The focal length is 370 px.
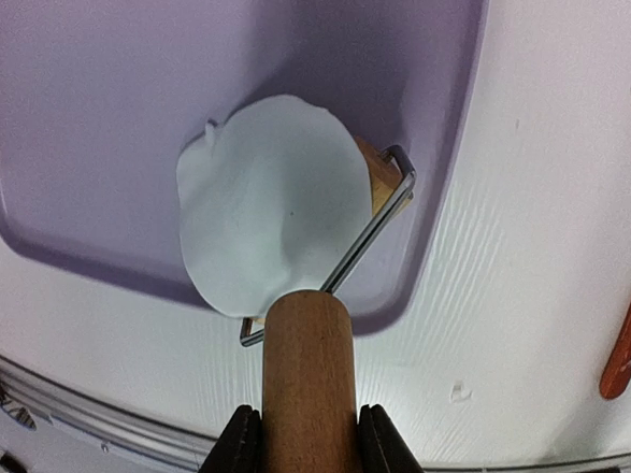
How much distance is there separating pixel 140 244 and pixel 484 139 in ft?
0.678

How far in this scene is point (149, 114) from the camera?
17.8 cm

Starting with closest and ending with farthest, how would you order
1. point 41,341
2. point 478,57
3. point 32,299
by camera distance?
point 478,57 < point 32,299 < point 41,341

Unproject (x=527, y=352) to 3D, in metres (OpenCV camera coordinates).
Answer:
(0.148, 0.081, 0.222)

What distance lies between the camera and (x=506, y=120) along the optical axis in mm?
159

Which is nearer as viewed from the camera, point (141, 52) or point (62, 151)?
point (141, 52)

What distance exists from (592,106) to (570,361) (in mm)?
185

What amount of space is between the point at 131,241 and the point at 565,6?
27.9 cm

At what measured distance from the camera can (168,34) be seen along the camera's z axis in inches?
6.20

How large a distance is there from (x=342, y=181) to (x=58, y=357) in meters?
0.344

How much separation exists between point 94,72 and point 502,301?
0.275 metres

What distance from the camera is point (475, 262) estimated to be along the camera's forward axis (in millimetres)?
196

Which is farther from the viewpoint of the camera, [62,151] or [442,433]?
[442,433]

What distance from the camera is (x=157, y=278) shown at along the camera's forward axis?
22.7 cm

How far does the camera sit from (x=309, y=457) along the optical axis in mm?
70

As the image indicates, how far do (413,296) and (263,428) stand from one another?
145 mm

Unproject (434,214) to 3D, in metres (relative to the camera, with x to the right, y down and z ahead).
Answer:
(0.062, -0.011, 0.185)

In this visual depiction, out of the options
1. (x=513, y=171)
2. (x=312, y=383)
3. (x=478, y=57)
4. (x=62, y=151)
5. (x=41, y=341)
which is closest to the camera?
(x=312, y=383)

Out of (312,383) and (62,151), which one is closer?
(312,383)

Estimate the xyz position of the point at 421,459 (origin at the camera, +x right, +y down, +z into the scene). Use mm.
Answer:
(99, 208, 293)

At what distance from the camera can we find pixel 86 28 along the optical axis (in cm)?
15.7

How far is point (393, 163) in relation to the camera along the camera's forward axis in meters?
0.152

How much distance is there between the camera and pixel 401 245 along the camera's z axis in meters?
0.195
